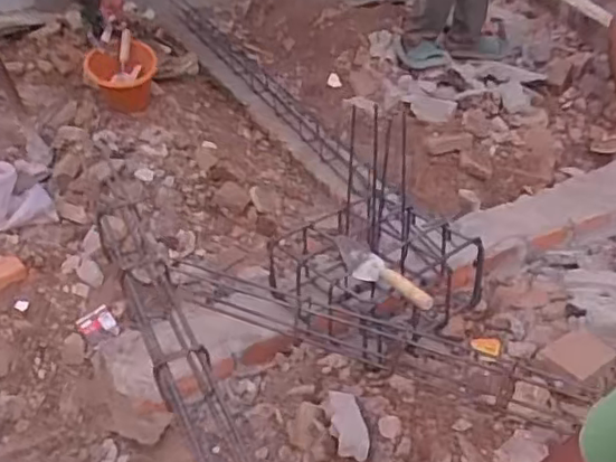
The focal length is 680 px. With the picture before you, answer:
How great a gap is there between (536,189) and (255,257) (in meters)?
0.912

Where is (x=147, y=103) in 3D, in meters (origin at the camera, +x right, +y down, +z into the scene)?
(-0.542, -0.429, 2.270)

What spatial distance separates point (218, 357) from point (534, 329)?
0.744m

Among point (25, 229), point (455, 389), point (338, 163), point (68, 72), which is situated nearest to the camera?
point (455, 389)

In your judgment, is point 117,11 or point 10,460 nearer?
point 10,460

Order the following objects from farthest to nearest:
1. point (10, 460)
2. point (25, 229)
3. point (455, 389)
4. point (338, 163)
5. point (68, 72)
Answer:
point (68, 72), point (338, 163), point (25, 229), point (10, 460), point (455, 389)

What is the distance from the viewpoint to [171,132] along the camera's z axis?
2.133 m

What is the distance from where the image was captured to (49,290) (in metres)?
1.767

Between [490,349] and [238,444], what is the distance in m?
0.596

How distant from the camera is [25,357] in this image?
5.482 ft

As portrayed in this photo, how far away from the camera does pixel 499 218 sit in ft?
6.416

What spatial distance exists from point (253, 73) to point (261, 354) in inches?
52.36

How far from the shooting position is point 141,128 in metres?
2.132

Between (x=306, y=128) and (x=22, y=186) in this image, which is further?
(x=306, y=128)

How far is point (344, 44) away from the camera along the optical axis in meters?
2.656

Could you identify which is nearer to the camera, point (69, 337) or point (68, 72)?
point (69, 337)

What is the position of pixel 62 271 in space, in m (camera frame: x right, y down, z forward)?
(-0.665, 0.109, 1.816)

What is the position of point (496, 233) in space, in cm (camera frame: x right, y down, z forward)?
(52.8, 0.6, 191.2)

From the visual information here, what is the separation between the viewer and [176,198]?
1958mm

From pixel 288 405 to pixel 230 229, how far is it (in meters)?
0.624

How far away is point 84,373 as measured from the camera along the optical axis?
5.578 feet

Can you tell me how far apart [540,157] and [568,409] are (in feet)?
3.588

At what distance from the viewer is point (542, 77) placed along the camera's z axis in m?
2.440
